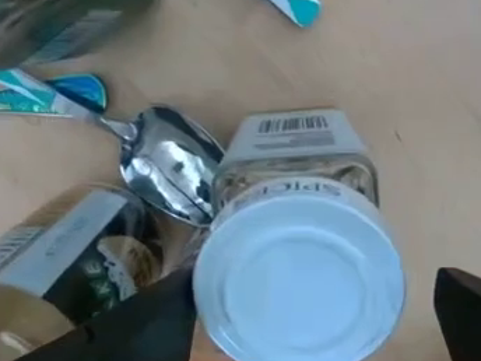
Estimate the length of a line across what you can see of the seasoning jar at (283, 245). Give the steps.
True span ≈ 3.9 cm
Edges: (200, 252), (391, 237)
Span in the image = √((391 − 200)² + (252 − 237)²) = 192 px
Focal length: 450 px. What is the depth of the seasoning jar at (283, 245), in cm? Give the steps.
Depth = focal length × true span / span in the image = 450 × 3.9 / 192 = 9.1 cm
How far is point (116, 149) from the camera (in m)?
0.192
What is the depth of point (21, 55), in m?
0.120
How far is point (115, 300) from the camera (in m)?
0.146
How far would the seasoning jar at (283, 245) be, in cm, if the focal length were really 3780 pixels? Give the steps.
Depth = focal length × true span / span in the image = 3780 × 3.9 / 192 = 76.8 cm
